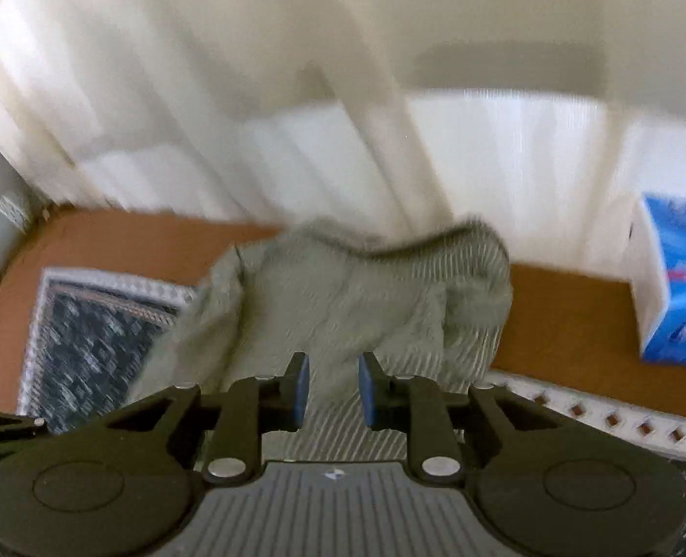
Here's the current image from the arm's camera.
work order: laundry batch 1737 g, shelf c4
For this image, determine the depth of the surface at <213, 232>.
39.5 centimetres
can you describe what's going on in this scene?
a grey-green ribbed garment is lying over a dark patterned rug on a brown surface, with a black two-fingered gripper in front of it. pale sheer curtains hang along the back, and part of a blue and white box shows at the right edge.
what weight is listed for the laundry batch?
the laundry batch is listed at 1737 g.
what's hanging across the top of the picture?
pale sheer curtains
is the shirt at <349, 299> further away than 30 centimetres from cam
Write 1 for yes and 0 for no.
0
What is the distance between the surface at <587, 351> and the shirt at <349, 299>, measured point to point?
15.2 centimetres
